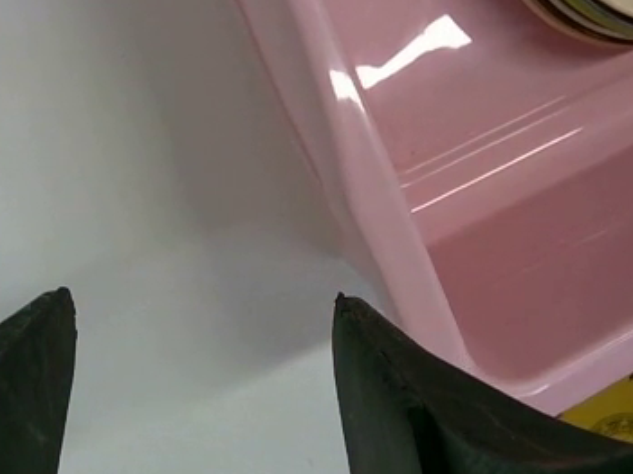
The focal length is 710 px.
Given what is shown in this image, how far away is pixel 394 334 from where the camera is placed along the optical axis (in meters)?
0.118

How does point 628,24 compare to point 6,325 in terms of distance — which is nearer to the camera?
point 6,325

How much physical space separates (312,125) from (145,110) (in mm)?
141

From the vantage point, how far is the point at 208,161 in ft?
1.051

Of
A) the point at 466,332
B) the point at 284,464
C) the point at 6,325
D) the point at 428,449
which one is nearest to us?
the point at 428,449

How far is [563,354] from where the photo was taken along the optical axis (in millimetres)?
220

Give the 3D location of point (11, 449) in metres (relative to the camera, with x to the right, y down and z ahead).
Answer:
(-0.045, 0.032, 0.101)

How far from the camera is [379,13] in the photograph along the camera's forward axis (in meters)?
0.334

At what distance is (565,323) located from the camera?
0.786ft

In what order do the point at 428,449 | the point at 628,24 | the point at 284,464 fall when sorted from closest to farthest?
1. the point at 428,449
2. the point at 628,24
3. the point at 284,464

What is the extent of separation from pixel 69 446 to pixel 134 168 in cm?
13.2

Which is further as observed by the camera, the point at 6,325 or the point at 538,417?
the point at 6,325

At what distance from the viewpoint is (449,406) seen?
0.089 metres

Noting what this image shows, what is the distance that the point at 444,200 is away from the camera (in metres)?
0.350

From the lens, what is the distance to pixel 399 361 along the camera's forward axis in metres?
0.105

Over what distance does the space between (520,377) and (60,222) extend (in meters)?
0.202

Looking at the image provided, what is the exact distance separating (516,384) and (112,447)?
197 mm

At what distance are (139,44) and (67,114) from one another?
1.76 inches

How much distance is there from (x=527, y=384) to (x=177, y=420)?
17.8cm

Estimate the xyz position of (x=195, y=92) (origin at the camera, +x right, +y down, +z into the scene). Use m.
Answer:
(-0.055, -0.065, 0.316)

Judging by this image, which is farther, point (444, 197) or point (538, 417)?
point (444, 197)

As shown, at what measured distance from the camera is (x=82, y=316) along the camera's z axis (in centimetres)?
31.2

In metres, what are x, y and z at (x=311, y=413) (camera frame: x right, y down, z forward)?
(-0.003, 0.086, 0.347)
